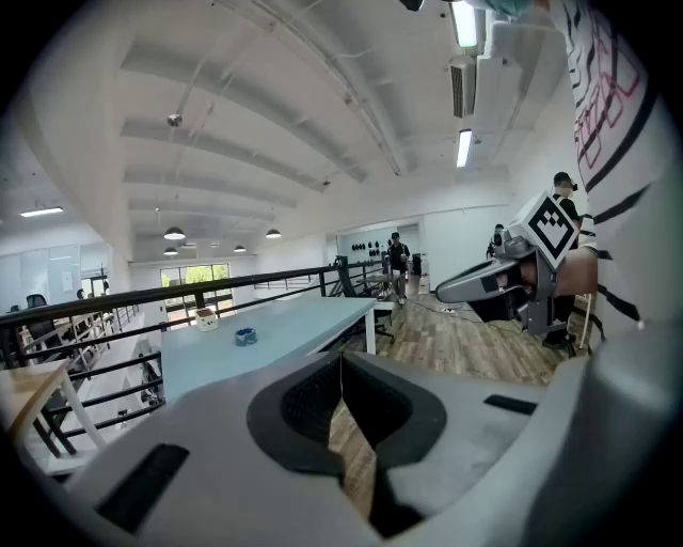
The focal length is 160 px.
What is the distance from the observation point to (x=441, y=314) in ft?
8.534

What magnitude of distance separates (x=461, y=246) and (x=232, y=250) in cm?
842.0

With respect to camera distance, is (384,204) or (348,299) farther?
(384,204)

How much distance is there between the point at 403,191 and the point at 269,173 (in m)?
3.960

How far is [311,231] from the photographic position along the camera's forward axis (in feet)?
20.276

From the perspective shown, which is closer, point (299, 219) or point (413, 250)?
point (413, 250)

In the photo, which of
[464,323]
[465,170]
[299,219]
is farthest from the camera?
[299,219]

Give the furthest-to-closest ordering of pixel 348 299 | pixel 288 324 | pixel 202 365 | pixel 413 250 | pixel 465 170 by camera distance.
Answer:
pixel 413 250 → pixel 465 170 → pixel 348 299 → pixel 288 324 → pixel 202 365

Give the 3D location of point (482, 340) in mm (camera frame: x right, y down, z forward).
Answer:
(1713, 812, 1491)

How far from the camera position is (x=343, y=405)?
1.037m

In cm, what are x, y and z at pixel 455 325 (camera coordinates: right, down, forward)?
(171.0, 78.2, 206.1)

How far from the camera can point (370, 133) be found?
253.5 cm

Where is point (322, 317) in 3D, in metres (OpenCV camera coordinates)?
(-0.098, 0.243, 0.855)

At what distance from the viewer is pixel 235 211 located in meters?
5.102

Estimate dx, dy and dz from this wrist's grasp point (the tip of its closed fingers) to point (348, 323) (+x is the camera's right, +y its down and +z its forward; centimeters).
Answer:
(3.3, 21.7, 73.8)

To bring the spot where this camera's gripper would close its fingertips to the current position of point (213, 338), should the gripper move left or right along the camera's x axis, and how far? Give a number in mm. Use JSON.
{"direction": "left", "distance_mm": 614}

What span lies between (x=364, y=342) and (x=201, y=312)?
6.191 ft

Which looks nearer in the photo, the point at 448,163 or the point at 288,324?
the point at 288,324

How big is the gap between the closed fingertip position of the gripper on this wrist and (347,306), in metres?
0.962

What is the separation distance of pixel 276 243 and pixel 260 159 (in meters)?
4.087

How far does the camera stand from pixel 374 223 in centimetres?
511.2

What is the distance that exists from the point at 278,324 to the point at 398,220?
5022 mm

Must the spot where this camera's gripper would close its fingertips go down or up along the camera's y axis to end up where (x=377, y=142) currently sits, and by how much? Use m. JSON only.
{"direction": "up", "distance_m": 2.826}

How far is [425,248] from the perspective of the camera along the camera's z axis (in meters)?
4.443

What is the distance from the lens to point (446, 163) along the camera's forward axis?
11.722 ft

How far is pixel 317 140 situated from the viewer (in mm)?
2876

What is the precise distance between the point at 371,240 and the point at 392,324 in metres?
4.008
